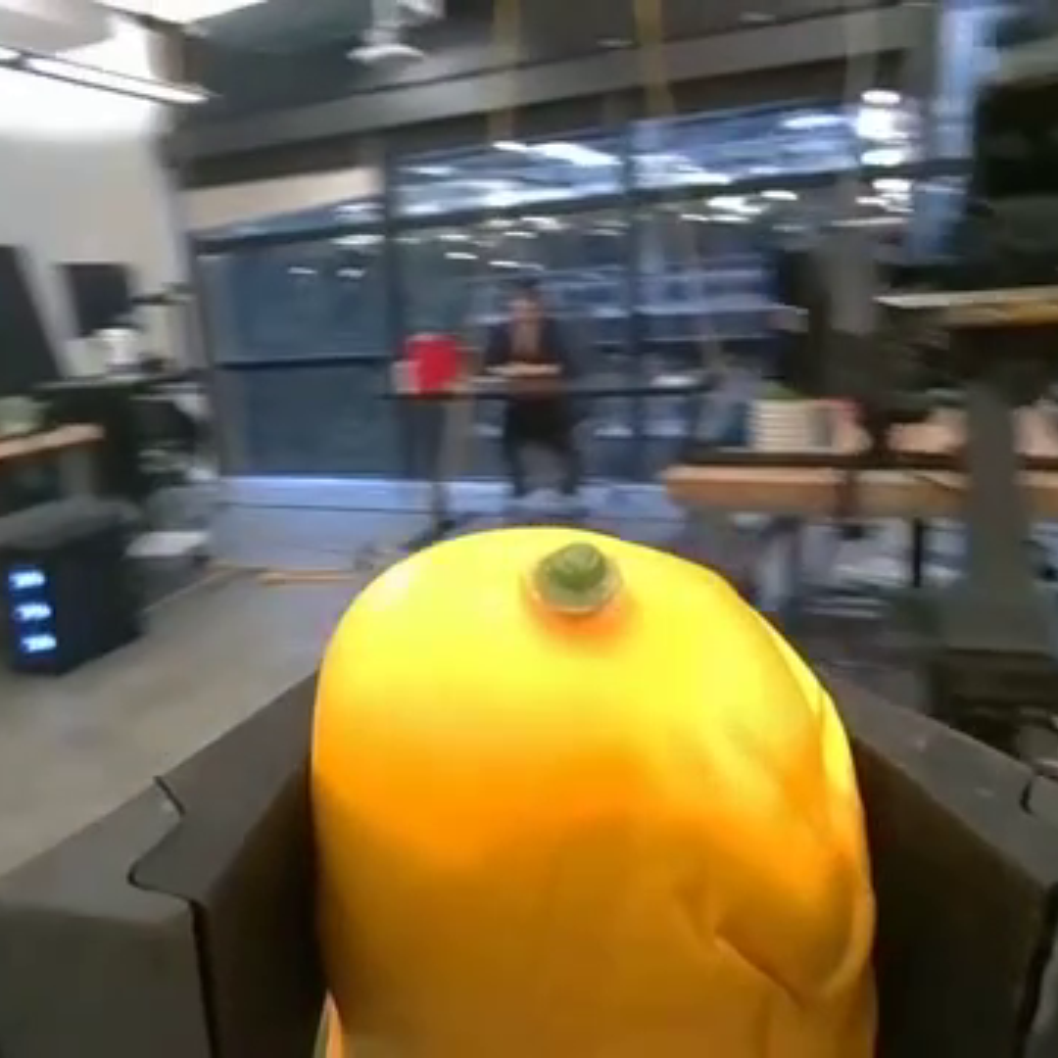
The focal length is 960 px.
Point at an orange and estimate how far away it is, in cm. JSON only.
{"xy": [586, 789], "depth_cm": 6.8}
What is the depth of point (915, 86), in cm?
366.2
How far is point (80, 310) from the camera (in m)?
4.01
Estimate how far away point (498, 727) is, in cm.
7.0
